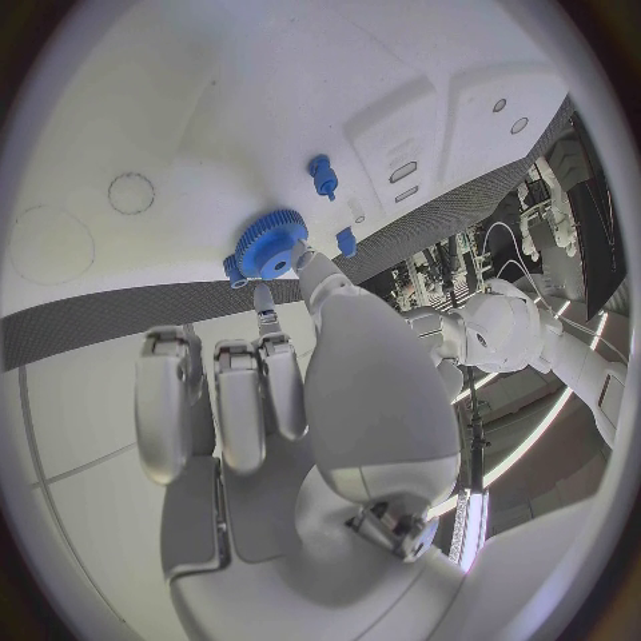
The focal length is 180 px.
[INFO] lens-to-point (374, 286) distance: 186.2 centimetres
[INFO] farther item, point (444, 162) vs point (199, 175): point (444, 162)
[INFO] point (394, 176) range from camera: 11.5 centimetres
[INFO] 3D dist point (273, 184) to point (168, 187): 5.8 centimetres
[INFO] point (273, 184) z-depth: 9.6 centimetres
